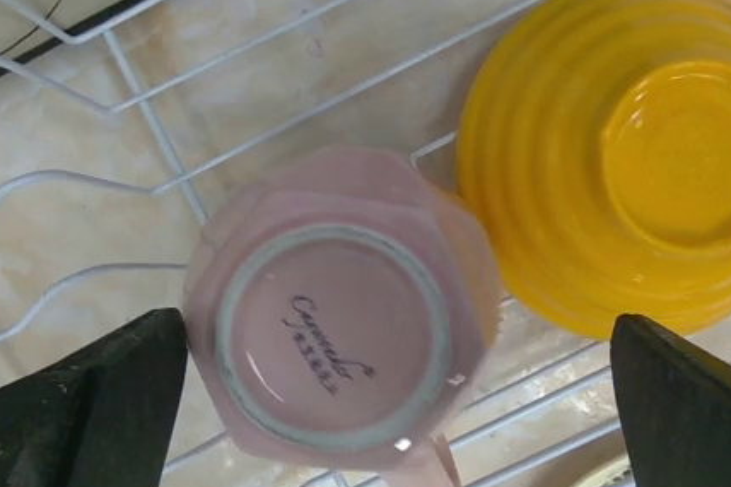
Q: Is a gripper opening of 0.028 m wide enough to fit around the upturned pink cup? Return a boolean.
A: false
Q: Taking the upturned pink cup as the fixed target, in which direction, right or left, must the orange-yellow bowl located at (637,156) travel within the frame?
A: left
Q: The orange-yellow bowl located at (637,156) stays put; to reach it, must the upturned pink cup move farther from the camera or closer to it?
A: farther
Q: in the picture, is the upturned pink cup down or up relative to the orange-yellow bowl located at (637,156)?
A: down
